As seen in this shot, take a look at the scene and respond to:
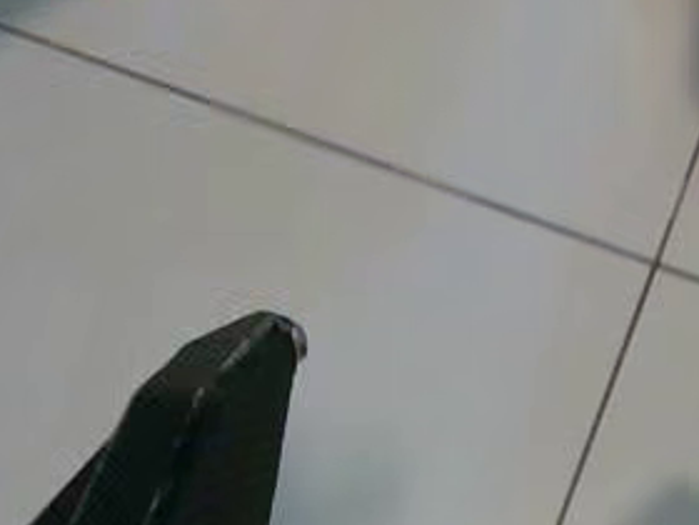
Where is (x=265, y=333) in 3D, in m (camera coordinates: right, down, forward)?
(-0.008, 0.007, 0.108)

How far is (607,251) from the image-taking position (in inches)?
27.03

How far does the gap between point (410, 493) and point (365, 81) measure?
0.975 feet

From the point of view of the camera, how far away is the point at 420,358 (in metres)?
0.73

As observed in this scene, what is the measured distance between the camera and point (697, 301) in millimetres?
663

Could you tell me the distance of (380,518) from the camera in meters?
0.74

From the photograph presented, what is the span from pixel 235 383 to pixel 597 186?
2.044 feet

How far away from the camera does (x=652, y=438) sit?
67.5 cm

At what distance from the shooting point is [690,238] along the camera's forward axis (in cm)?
66.5

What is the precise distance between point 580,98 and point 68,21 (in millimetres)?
400

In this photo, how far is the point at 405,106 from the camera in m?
0.73

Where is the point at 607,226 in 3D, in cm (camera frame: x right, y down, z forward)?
(17.7, -2.4, 68.6)

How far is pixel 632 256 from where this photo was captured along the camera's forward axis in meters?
0.68

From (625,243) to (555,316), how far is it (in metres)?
0.07

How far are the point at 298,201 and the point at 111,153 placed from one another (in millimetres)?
156

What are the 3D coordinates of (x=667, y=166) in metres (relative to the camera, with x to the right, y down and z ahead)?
(0.216, -0.065, 0.671)

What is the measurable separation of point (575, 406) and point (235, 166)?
12.00 inches

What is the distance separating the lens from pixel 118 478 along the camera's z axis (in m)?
0.08
